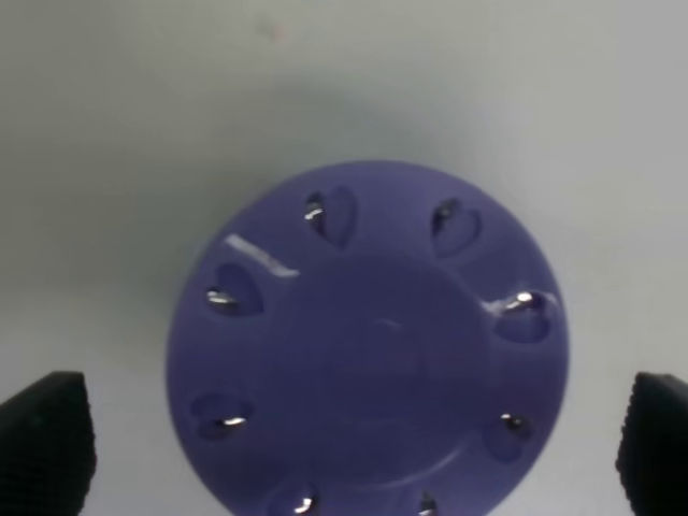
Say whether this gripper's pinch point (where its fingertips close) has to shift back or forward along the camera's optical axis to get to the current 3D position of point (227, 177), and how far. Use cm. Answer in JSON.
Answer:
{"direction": "forward", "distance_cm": 3.7}

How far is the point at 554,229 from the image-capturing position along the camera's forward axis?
0.164 meters

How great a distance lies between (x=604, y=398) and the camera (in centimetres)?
16.8

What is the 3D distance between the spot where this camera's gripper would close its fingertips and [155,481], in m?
0.068

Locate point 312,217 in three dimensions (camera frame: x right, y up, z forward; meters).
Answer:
(-0.005, 0.008, 0.110)

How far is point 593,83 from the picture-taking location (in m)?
0.162

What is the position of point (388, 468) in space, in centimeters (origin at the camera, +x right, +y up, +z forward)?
(0.8, -3.6, 11.3)

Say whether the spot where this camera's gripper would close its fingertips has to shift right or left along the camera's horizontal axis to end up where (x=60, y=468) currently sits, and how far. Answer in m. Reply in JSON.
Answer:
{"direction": "left", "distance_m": 0.048}

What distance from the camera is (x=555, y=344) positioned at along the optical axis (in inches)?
4.50

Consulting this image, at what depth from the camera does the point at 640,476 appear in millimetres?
118

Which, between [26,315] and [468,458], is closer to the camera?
[468,458]

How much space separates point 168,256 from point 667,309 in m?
0.126

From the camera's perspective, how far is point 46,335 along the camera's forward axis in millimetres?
155

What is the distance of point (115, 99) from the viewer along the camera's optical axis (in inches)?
6.05

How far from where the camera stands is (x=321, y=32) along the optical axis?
157mm

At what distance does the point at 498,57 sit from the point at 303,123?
0.051 metres

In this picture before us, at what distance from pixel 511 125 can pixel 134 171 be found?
92 mm

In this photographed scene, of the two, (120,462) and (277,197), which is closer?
(277,197)

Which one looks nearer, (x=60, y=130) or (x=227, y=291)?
(x=227, y=291)

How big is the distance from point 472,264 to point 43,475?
7.5 centimetres

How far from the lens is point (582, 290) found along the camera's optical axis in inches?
6.52

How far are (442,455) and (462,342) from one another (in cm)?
2.0

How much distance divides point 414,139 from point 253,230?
0.066m

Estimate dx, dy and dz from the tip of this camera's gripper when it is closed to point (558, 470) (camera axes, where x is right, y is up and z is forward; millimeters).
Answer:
(51, -23, 48)

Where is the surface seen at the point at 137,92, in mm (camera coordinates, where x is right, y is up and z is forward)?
(-48, 40, 154)
